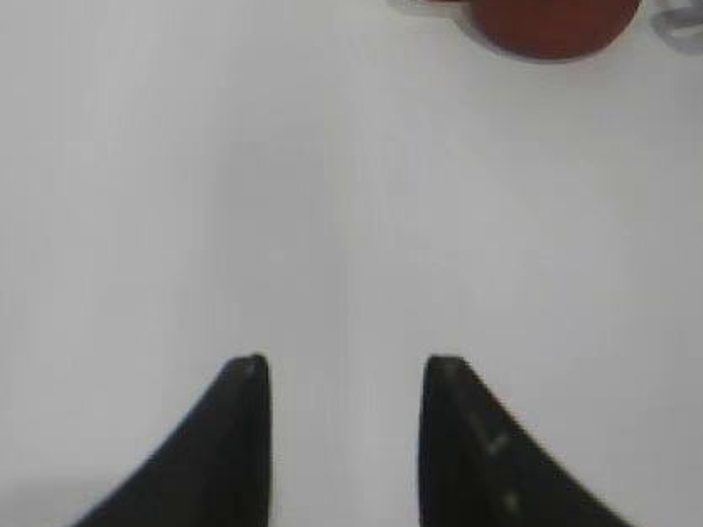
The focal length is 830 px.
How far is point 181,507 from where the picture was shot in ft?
0.263

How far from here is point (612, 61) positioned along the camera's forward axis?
0.425 metres

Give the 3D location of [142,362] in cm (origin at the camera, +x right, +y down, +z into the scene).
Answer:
(-8.0, 3.8, 32.1)

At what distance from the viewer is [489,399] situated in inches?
4.13

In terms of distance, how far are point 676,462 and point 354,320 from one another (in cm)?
12.4

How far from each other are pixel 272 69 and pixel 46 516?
0.790 feet

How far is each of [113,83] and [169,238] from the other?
11.2cm

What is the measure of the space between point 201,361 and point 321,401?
49 millimetres

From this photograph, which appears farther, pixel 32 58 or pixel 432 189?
pixel 32 58

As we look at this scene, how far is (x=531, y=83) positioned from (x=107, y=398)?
9.96 inches

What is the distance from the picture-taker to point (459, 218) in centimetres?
36.3

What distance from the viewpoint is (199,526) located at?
77 millimetres

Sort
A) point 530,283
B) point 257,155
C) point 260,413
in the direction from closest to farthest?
point 260,413 → point 530,283 → point 257,155

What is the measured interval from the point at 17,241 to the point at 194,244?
7.7 centimetres

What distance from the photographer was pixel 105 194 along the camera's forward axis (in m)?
0.374

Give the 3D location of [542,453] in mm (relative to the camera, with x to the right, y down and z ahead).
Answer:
(21, 20, 93)

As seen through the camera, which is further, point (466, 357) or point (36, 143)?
point (36, 143)

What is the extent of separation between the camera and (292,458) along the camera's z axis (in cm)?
29.7

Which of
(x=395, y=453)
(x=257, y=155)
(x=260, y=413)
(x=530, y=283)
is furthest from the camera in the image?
(x=257, y=155)

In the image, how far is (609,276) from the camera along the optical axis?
34.3 centimetres

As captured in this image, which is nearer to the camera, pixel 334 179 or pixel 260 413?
pixel 260 413

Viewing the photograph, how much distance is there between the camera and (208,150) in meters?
0.390

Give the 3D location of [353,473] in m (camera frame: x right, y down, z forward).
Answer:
(0.000, 0.072, 0.294)
